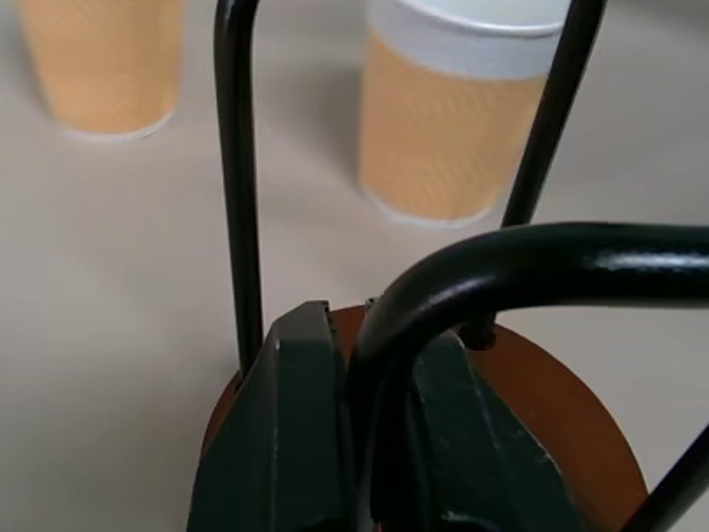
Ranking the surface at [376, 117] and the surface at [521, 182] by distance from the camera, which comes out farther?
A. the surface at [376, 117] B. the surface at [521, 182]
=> A
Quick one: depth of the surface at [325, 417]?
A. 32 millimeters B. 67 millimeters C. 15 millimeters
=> B
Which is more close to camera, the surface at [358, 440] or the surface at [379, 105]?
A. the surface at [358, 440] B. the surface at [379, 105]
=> A
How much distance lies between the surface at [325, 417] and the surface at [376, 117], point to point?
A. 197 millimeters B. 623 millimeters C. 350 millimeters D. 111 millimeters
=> A
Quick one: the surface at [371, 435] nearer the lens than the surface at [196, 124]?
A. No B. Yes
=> B
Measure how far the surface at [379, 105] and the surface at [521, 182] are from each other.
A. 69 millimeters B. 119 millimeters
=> B
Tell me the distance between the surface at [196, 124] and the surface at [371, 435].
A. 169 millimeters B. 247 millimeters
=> B
